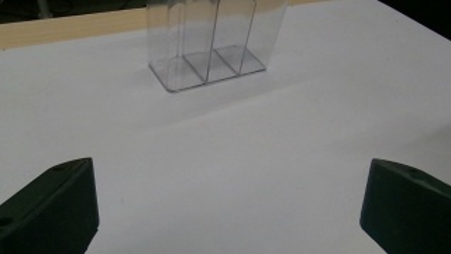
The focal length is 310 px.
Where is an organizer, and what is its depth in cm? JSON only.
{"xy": [210, 35], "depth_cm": 28.3}
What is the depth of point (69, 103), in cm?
28.2
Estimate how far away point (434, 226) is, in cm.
7.5
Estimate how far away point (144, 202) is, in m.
0.227
